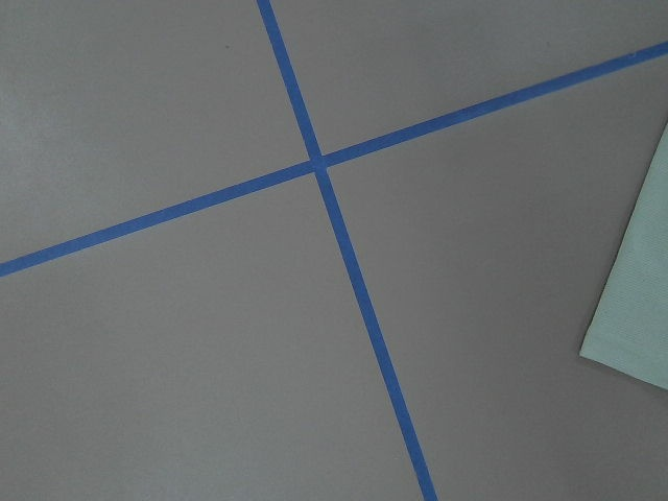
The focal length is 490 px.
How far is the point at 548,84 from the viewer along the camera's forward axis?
15.09 inches

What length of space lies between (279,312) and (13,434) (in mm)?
232

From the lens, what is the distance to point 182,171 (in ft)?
1.261

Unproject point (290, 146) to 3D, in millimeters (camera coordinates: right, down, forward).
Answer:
(-35, -84, 384)

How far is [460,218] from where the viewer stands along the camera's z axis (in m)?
0.381

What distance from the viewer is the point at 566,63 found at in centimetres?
38.3

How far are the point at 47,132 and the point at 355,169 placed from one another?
0.247 m

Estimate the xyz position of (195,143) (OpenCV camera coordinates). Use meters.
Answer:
(-0.110, -0.087, 0.385)

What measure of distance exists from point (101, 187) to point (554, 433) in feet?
1.325

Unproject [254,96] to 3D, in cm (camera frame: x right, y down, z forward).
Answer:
(-6.4, -12.4, 38.5)

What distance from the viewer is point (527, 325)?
0.378 m

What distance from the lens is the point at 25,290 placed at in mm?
384

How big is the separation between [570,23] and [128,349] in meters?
0.434

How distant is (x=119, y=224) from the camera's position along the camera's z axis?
0.384 m

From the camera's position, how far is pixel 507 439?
0.376 m

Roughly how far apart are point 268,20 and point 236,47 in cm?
3.4

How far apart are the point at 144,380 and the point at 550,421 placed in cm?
31.8

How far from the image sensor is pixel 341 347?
0.380 meters
